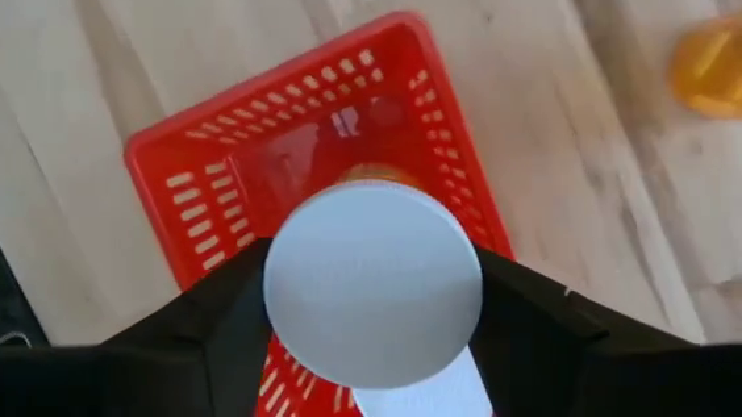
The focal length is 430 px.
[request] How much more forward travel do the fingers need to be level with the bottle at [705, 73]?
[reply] About 6.6 centimeters
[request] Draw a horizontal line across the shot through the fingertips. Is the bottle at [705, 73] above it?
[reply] Yes
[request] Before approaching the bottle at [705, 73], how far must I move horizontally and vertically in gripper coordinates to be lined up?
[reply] Right: 12.9 centimeters / up: 3.8 centimeters
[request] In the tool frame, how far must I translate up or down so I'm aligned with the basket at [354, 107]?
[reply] Up: 2.0 centimeters
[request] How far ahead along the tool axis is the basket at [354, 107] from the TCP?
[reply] About 9.2 centimeters
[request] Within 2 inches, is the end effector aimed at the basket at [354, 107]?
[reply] Yes
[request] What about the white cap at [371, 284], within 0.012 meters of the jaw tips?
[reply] No
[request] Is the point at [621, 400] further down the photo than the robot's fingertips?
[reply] Yes
